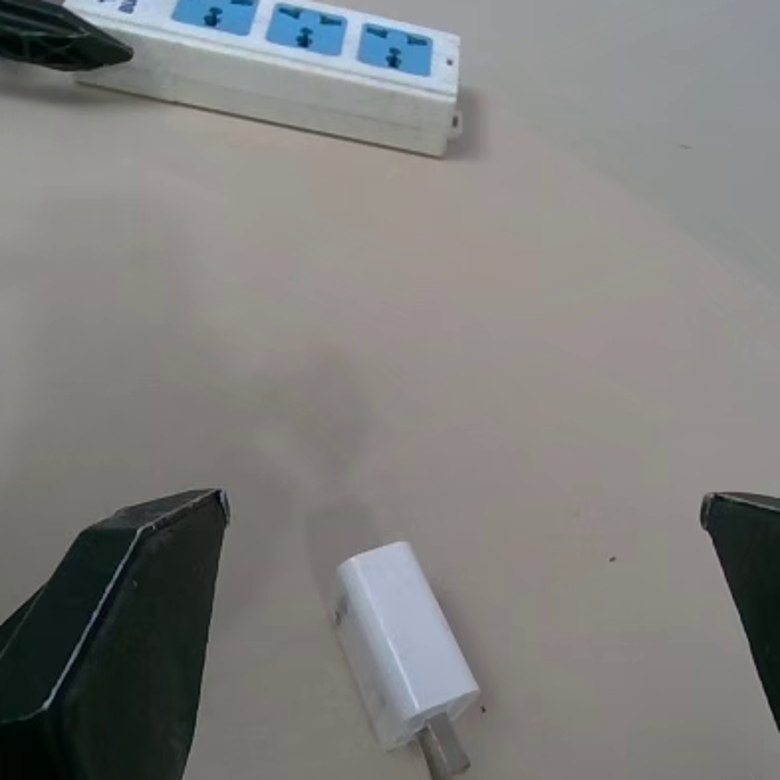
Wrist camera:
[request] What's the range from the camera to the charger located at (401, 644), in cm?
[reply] ~21.0 centimetres
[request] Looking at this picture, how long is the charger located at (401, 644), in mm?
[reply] ~67 millimetres
